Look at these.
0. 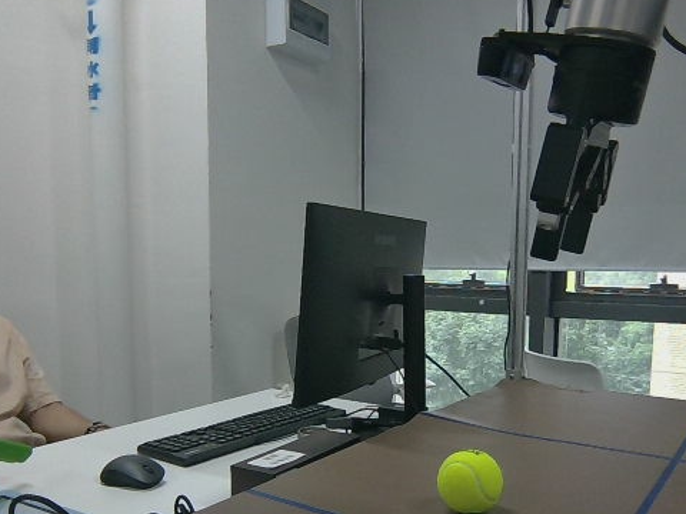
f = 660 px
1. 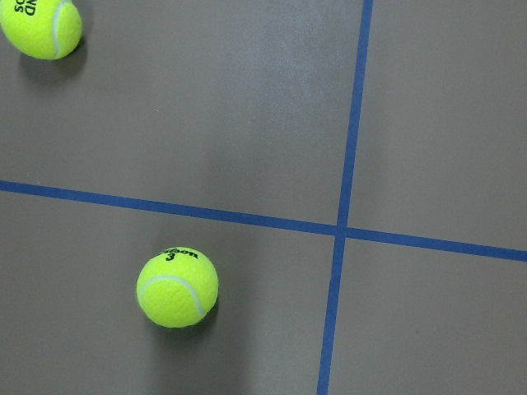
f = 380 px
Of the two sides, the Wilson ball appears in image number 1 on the left.
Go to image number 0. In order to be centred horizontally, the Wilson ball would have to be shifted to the left.
